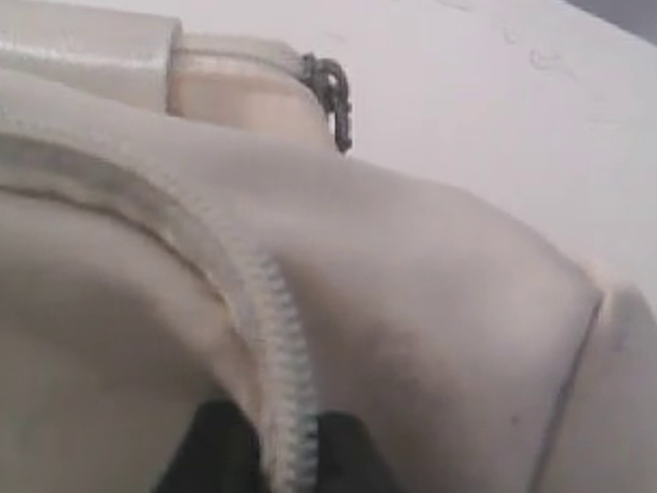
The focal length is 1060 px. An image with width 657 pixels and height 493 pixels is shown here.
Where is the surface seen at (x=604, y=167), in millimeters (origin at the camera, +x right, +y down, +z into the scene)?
(101, -29, 398)

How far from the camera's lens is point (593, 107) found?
0.41 m

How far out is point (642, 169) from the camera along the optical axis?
400 mm

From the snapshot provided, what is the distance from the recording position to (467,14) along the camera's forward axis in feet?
1.41

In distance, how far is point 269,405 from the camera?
0.11 m

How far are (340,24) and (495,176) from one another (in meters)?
0.09

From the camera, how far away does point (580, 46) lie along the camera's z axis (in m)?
0.43

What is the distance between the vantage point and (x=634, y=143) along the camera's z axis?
40.5cm

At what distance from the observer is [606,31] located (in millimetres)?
432

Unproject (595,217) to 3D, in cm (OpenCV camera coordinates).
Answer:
(9.5, -1.1, 38.6)

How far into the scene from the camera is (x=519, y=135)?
40.2 cm

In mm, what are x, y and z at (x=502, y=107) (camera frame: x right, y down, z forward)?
(66, -53, 407)

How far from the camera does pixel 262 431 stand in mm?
110
